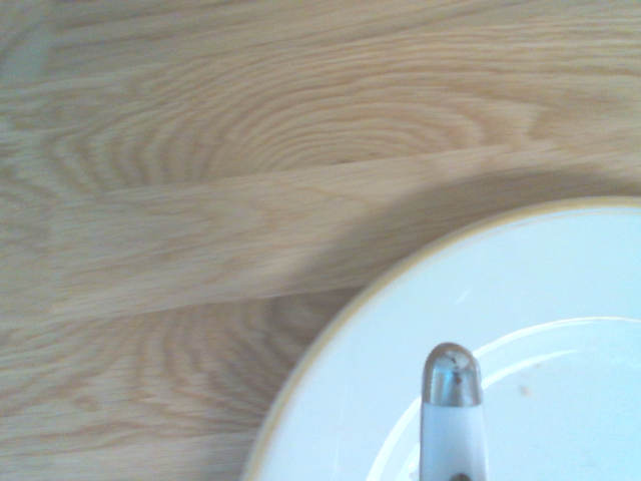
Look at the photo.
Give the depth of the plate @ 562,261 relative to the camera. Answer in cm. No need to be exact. ~22 centimeters
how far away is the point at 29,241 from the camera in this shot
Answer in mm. ~245 millimeters
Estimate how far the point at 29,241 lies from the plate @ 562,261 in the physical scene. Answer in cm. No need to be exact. ~21 centimeters
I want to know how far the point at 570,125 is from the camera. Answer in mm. ~247 millimeters
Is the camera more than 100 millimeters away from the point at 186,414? Yes
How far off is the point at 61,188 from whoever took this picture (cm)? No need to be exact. ~25 centimeters
